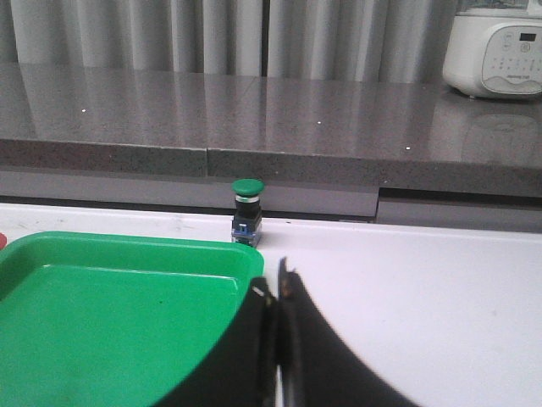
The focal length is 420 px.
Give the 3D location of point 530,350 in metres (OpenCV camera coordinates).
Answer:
(0.225, 0.135, 0.361)

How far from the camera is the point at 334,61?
3.349ft

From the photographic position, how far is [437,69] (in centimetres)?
104.7

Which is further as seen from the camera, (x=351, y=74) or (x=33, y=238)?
(x=351, y=74)

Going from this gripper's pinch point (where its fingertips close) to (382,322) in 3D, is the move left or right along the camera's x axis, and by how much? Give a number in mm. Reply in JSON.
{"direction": "right", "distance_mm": 102}

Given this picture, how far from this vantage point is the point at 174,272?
43.6 centimetres

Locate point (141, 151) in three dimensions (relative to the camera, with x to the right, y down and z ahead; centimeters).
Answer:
(-16.0, -5.4, 53.0)

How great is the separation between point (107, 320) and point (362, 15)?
881 millimetres

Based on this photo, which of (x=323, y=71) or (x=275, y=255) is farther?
(x=323, y=71)

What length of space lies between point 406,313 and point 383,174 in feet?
0.613

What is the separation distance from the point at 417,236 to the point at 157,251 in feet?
1.060

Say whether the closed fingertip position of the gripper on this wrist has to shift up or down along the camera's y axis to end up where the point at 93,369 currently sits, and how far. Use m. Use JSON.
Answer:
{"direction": "down", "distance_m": 0.102}

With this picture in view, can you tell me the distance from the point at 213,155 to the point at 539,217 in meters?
0.430

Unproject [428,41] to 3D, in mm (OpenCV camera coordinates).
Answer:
(384, -363, 1007)

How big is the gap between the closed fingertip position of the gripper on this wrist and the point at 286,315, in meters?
0.027

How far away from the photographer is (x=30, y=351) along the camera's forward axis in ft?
1.097

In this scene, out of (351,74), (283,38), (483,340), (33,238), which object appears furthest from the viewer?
(351,74)

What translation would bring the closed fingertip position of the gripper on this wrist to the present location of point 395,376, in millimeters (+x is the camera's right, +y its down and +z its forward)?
(97, 111, 213)

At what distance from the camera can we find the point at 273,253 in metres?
0.486

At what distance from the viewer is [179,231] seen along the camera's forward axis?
0.521 metres

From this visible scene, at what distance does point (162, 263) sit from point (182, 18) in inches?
29.80

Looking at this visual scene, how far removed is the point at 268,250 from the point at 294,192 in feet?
0.334

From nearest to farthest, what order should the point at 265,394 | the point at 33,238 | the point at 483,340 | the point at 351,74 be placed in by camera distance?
the point at 265,394, the point at 483,340, the point at 33,238, the point at 351,74

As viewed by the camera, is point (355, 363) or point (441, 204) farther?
point (441, 204)

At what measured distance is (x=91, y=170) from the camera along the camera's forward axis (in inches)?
21.73

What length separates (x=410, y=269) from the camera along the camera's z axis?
467mm

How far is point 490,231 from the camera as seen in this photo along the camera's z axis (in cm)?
55.3
